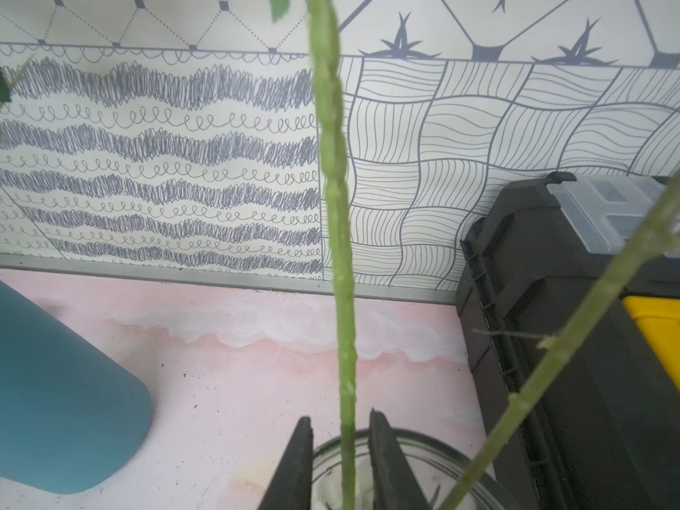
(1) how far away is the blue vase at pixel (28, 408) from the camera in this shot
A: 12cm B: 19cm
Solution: B: 19cm
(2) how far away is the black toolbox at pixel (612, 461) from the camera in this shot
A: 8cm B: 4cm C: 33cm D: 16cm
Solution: D: 16cm
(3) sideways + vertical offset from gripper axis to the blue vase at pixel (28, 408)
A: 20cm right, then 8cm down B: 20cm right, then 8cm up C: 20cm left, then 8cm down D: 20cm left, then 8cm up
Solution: C: 20cm left, then 8cm down
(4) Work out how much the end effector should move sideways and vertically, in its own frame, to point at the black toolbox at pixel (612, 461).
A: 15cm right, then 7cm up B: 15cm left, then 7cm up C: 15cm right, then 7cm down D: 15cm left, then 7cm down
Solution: C: 15cm right, then 7cm down
